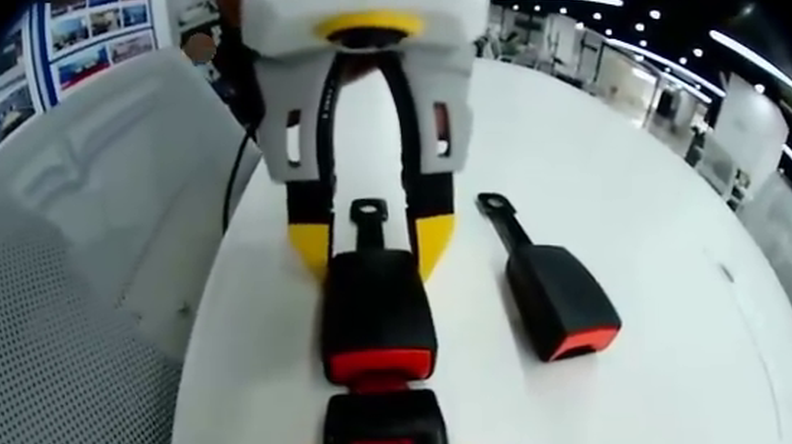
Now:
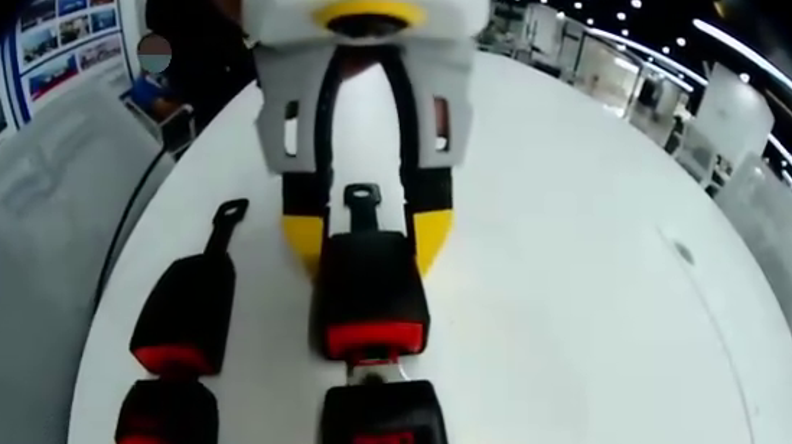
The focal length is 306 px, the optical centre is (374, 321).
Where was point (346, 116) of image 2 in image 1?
hidden
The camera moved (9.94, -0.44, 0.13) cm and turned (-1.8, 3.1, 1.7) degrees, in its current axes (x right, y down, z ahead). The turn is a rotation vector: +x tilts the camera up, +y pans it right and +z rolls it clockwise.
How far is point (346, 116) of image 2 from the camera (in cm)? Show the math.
Match in image 1: hidden, so can't triangulate
Depth ~ 33.4 cm
